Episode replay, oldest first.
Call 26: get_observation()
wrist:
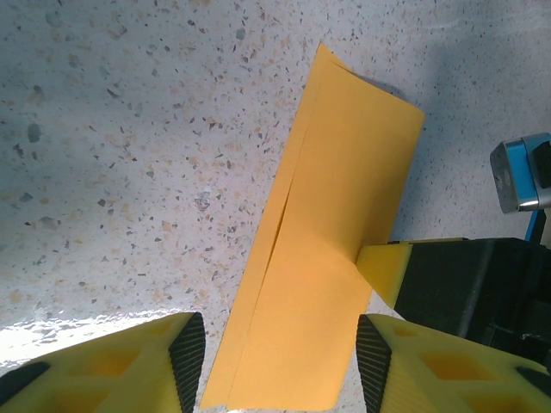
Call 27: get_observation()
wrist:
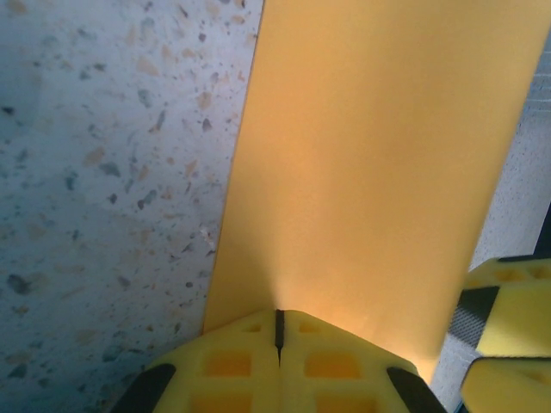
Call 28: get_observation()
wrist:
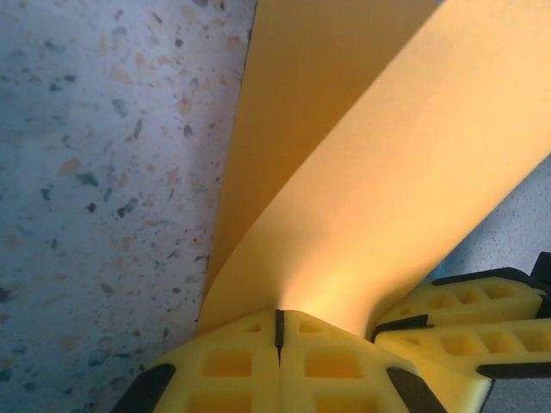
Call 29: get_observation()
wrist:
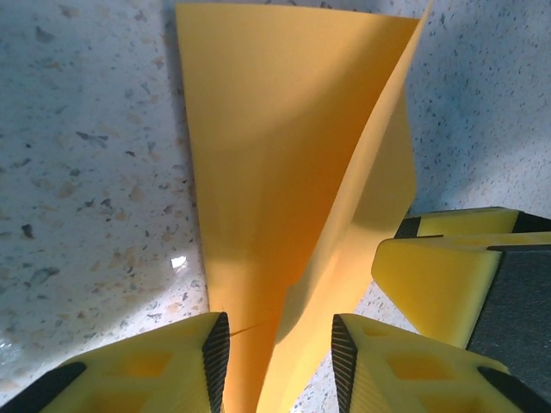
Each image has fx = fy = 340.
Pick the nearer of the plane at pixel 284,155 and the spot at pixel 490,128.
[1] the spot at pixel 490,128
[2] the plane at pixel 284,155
[2]
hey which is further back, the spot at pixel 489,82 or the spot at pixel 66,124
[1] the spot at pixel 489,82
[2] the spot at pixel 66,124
[1]
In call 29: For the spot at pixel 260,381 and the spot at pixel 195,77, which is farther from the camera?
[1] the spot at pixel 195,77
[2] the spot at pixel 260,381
[2]
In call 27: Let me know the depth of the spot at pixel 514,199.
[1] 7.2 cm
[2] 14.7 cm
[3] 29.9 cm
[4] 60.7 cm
[3]
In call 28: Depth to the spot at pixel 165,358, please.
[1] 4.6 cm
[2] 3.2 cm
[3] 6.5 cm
[3]
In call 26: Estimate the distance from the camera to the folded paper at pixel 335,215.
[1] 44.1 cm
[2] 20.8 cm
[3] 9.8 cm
[2]
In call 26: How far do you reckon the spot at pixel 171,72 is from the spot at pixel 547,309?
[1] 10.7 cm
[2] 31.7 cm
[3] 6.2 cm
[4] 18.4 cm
[4]
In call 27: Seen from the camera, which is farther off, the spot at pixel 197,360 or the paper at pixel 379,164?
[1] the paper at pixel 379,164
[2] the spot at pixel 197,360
[1]
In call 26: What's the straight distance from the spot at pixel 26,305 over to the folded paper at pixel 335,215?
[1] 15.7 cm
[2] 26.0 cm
[1]
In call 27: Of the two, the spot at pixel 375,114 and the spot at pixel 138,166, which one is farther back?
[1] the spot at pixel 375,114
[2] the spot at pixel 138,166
[1]
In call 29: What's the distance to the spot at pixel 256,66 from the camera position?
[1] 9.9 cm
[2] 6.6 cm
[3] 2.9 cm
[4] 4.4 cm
[1]
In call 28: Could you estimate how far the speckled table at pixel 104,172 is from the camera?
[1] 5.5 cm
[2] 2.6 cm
[1]
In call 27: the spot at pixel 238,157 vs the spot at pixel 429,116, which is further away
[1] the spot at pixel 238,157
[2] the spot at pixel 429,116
[2]
